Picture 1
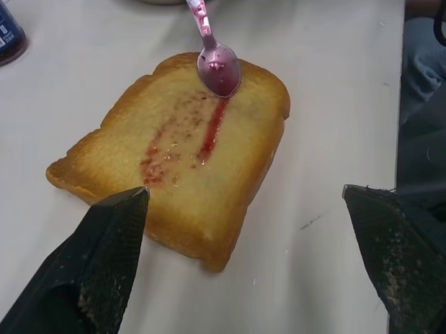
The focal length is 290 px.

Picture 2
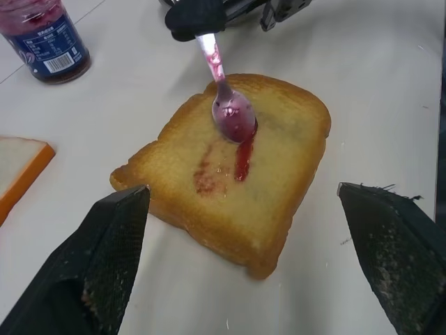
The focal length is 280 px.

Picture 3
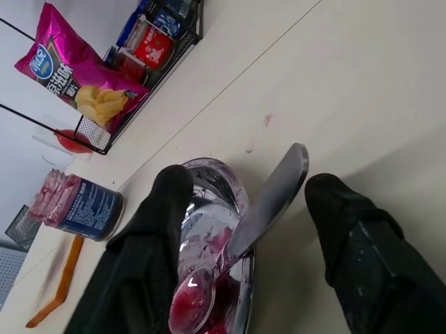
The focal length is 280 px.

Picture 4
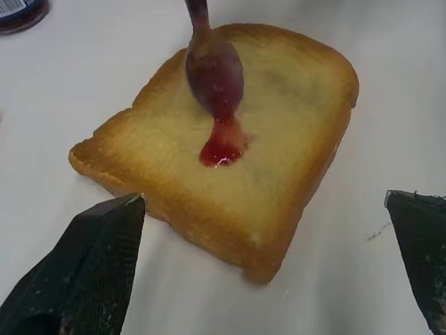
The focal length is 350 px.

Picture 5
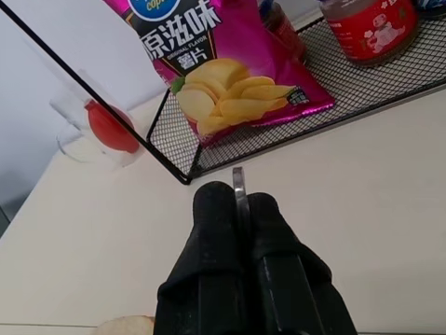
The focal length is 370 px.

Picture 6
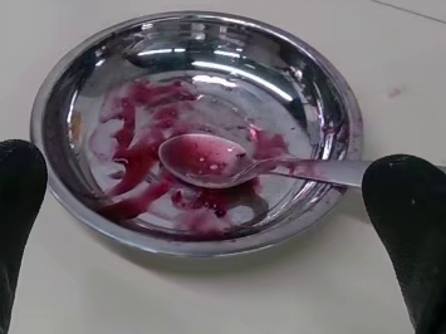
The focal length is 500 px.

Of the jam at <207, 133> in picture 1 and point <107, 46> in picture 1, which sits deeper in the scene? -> Point <107, 46> in picture 1
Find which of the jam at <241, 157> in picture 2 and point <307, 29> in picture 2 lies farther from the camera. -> Point <307, 29> in picture 2
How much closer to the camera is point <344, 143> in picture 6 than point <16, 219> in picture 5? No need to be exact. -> 18 in
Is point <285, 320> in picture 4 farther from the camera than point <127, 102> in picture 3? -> No
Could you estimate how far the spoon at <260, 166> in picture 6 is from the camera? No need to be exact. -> 8 in
